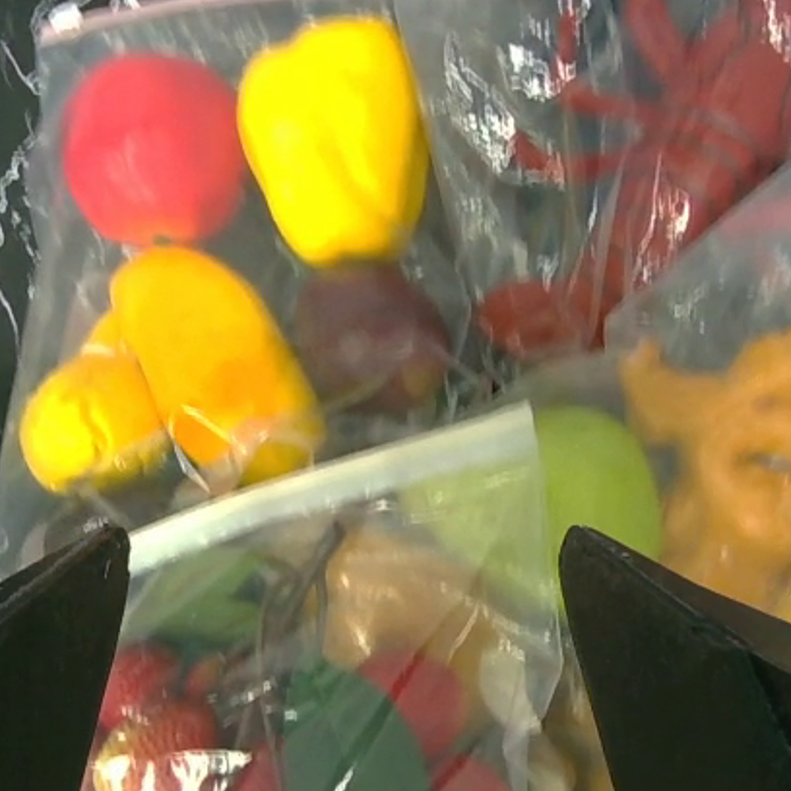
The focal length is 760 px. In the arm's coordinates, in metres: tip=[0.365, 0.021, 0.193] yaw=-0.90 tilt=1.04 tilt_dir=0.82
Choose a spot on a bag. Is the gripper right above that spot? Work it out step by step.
Bag: at (328, 698)
Going straight down, the gripper lands at: (416, 550)
Offset right in the picture ≈ -0.024 m
Offset up in the picture ≈ -0.043 m
Picture right, in the arm's axes = (cos(yaw), sin(yaw)) = (cos(-0.90), sin(-0.90)) = (0.622, -0.783)
Picture up, in the arm's axes = (-sin(yaw), cos(yaw)) = (0.783, 0.622)
Move = offset right × picture right + offset up × picture up = -0.024 × (0.622, -0.783) + (-0.043) × (0.783, 0.622) = (-0.049, -0.008) m
Goal = tip + move = (0.365, 0.021) + (-0.049, -0.008) = (0.316, 0.013) m
Distance to move = √((-0.049)² + (-0.008)²) = 0.050 m
Lined up (within 0.02 m)? 0.050 ≥ 0.02, so no
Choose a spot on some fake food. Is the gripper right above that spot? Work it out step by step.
Fake food: at (332, 132)
Going straight down, the gripper lands at: (416, 550)
Offset right in the picture ≈ -0.032 m
Offset up in the picture ≈ 0.154 m
Picture right, in the arm's axes = (cos(yaw), sin(yaw)) = (cos(-0.90), sin(-0.90)) = (0.622, -0.783)
Picture up, in the arm's axes = (-sin(yaw), cos(yaw)) = (0.783, 0.622)
Move = offset right × picture right + offset up × picture up = -0.032 × (0.622, -0.783) + 0.154 × (0.783, 0.622) = (0.101, 0.121) m
Goal = tip + move = (0.365, 0.021) + (0.101, 0.121) = (0.466, 0.142) m
Distance to move = √(0.101² + 0.121²) = 0.158 m
Lined up (within 0.02 m)? 0.158 ≥ 0.02, so no
